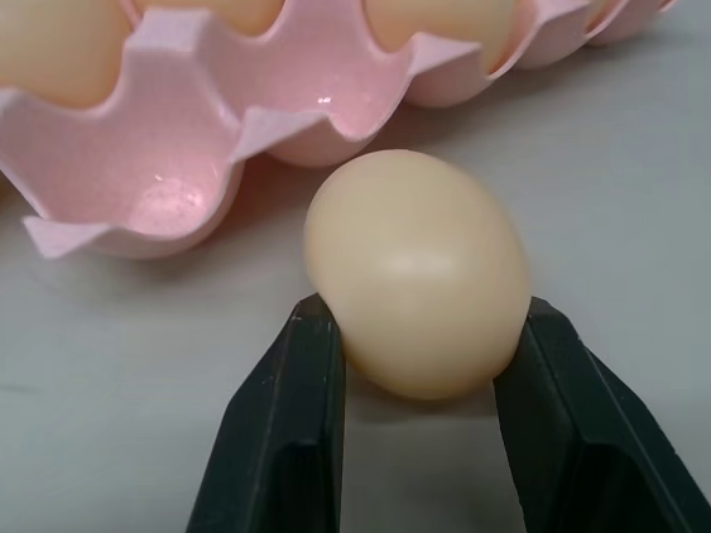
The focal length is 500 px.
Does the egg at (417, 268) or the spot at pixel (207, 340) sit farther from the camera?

the spot at pixel (207, 340)

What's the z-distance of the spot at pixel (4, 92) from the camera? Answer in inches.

4.0 inches

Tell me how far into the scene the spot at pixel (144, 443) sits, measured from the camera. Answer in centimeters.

9.0 centimeters

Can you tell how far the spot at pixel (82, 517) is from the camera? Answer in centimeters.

8.3 centimeters

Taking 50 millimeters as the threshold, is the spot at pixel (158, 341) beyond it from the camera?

yes

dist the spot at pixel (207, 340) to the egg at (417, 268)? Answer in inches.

1.9 inches

